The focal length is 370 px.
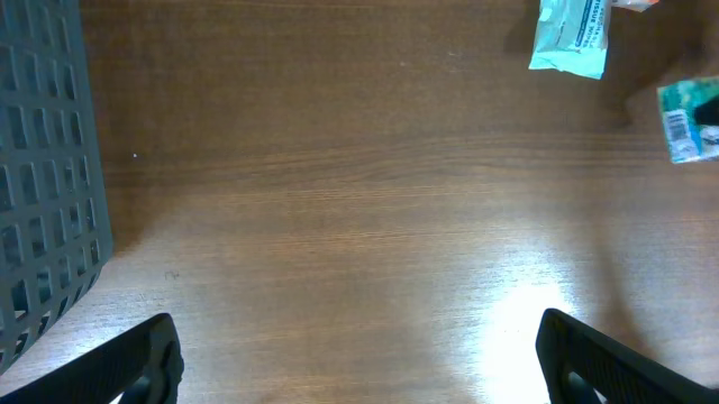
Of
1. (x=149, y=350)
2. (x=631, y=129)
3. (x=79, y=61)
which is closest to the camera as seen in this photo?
(x=149, y=350)

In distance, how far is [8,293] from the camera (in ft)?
0.72

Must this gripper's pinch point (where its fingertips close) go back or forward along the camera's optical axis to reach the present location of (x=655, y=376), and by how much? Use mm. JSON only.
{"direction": "back", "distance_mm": 34}

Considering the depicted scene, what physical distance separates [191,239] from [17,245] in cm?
15.3

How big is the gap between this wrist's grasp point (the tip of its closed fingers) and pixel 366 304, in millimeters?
323

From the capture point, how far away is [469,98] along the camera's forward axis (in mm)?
378

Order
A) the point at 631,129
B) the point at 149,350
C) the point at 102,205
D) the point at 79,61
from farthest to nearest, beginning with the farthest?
the point at 631,129, the point at 102,205, the point at 79,61, the point at 149,350

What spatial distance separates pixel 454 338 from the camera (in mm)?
425

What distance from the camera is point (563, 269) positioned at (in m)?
0.42

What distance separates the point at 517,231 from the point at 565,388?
34.9cm

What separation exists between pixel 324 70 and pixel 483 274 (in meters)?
0.28

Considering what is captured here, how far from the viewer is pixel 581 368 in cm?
7.8

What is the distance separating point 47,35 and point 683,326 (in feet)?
2.38

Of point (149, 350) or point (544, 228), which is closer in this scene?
point (149, 350)

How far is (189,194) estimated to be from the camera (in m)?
0.37

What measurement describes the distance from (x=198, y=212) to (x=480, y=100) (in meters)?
0.31

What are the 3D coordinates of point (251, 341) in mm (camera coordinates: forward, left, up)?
(404, 123, -154)

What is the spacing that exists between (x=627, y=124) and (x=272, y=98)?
0.38 metres

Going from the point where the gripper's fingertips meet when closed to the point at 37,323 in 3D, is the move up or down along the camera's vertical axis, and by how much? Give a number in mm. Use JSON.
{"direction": "down", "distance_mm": 49}

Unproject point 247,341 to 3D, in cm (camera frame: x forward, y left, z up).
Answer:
(40.4, 12.6, -15.4)

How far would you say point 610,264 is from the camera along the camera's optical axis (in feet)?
1.40

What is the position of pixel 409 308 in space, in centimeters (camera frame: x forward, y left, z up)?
(41.3, -5.4, -11.9)

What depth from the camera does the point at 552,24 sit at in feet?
1.15

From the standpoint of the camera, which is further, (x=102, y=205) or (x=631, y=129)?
(x=631, y=129)

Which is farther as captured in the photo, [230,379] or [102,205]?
[230,379]

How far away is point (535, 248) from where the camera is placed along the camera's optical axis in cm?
41.4

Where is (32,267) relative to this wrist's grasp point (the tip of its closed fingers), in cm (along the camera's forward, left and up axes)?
(15.1, 22.3, -1.0)
